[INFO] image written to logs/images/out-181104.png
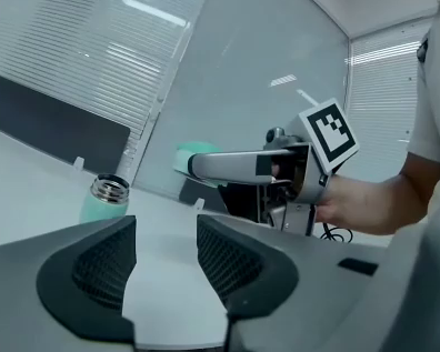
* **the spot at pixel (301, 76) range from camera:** 0.952 metres.
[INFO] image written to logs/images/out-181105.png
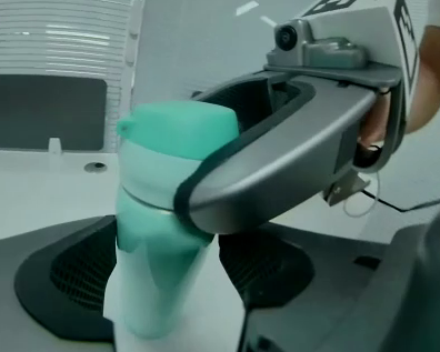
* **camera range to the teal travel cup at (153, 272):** 0.063 metres.
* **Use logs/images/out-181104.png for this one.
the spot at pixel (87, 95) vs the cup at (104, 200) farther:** The spot at pixel (87, 95).
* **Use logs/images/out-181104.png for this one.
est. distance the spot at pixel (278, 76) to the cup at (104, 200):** 1.030 metres.
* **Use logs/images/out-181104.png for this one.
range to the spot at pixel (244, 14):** 0.684 metres.
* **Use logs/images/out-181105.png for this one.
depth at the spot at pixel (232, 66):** 0.644 metres.
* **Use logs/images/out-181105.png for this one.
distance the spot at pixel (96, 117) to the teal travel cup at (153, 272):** 0.543 metres.
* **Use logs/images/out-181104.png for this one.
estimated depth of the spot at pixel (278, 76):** 0.873 metres.
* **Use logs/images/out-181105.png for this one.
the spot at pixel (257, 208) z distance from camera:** 0.066 metres.
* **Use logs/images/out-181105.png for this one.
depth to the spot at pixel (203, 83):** 0.600 metres.
